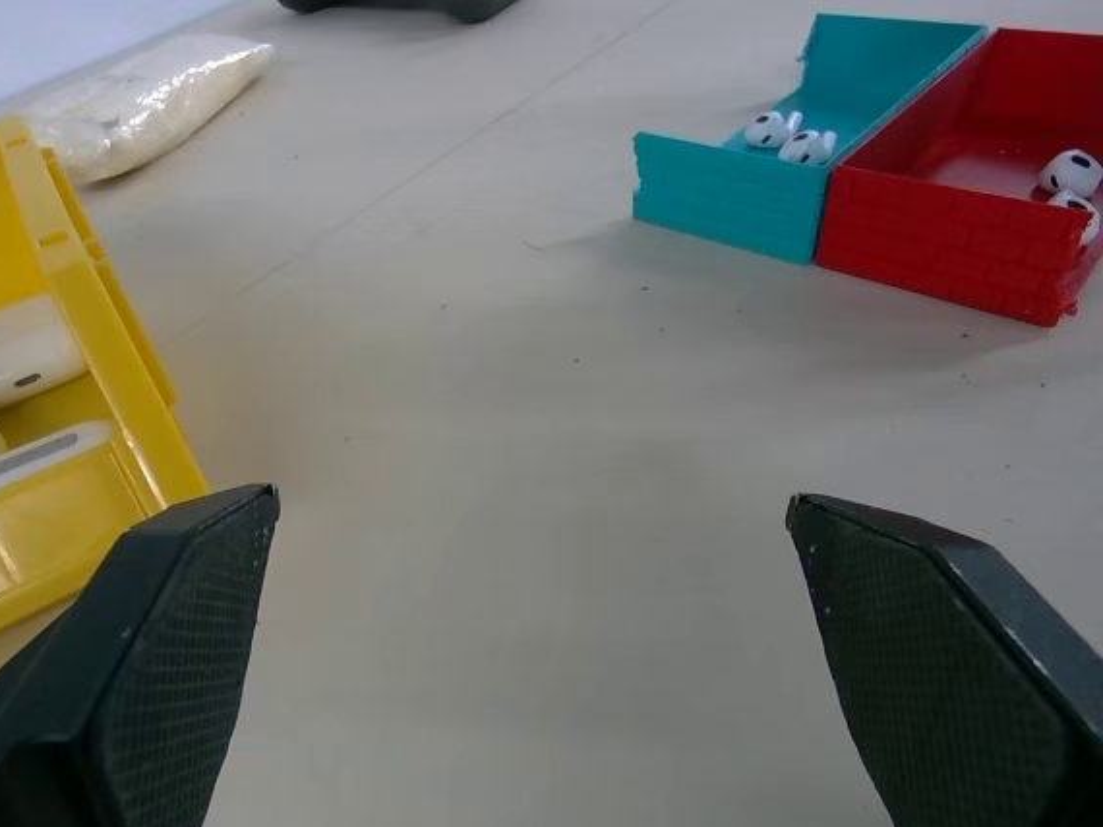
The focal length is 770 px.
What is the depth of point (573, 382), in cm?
25.3
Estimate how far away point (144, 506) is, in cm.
19.0
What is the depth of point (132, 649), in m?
0.062
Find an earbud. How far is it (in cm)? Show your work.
Pixel: (769, 130)
Endpoints: (745, 128), (798, 128)
Size in pixels = 798 − 745 = 53 px
True size ≈ 2.1 cm
Distance from the camera = focal length × true size / size in pixels = 770 × 2.1 / 53 = 30.5 cm
